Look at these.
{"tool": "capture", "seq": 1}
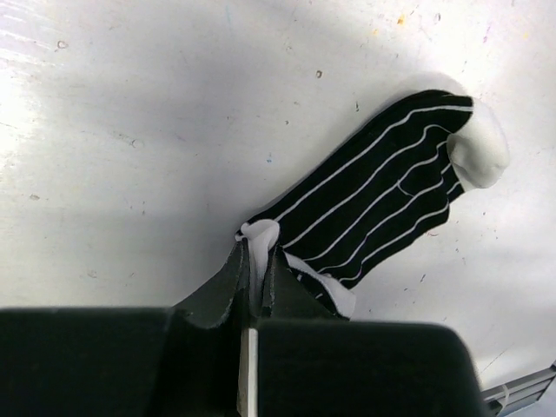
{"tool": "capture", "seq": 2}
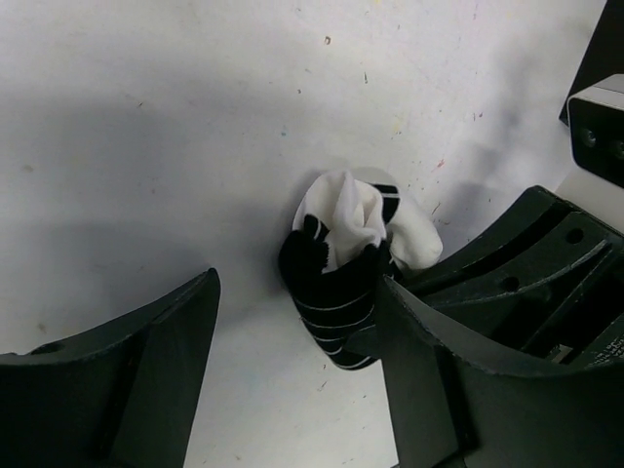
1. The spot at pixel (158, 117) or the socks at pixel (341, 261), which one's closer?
The spot at pixel (158, 117)
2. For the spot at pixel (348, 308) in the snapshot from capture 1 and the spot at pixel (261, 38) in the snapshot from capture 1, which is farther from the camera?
The spot at pixel (348, 308) in the snapshot from capture 1
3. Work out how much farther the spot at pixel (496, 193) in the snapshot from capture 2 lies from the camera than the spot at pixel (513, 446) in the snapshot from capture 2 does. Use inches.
About 8.5 in
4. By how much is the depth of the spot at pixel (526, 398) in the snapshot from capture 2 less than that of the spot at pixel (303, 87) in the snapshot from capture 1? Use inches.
3.5 in
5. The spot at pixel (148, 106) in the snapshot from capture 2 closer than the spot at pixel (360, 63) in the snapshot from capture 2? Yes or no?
Yes
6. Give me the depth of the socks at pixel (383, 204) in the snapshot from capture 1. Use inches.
About 7.0 in
